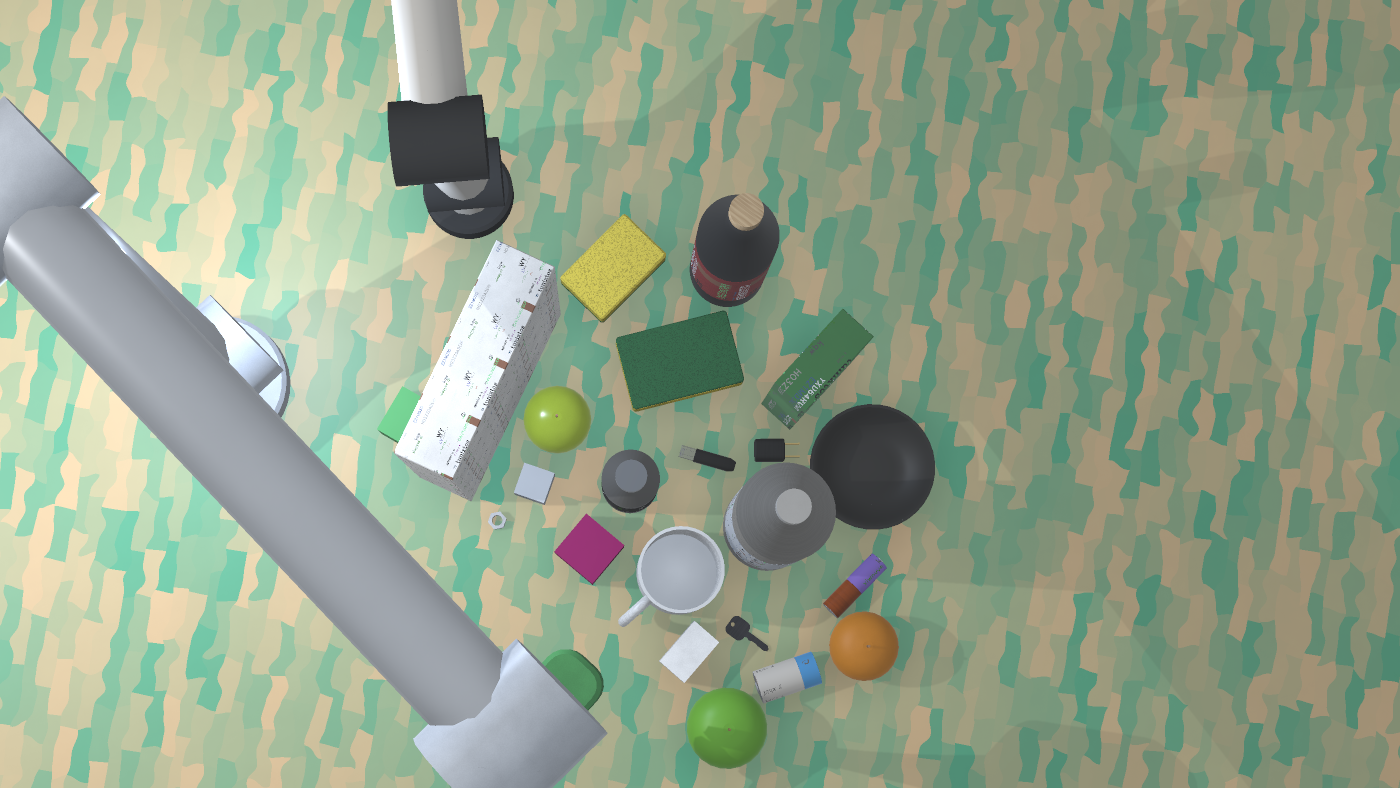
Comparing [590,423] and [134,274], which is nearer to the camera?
[134,274]

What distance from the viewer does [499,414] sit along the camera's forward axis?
79.94 inches

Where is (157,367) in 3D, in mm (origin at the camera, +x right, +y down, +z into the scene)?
(-399, -19, 1605)

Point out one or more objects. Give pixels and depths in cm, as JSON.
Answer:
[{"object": "bottle", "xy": [630, 481], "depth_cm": 204.4}, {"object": "plug", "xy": [771, 450], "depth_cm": 215.4}]

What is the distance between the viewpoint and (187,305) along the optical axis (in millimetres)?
1915

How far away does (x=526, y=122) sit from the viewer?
2.20 m

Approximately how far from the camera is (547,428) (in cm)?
210.9

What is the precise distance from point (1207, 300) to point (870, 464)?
38.4 cm

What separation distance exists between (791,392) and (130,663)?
2.300 ft

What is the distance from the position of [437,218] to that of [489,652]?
0.64m

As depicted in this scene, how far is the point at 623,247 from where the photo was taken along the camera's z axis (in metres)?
2.16

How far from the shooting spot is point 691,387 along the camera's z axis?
214.9cm

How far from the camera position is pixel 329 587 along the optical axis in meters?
1.62

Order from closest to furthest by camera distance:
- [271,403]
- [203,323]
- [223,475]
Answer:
[223,475], [203,323], [271,403]

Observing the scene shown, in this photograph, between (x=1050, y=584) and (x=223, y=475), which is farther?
(x=1050, y=584)

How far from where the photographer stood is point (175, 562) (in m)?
2.14

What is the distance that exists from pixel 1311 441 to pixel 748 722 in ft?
2.10

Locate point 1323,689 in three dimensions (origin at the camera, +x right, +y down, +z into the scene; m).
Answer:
(0.621, 0.294, 2.172)
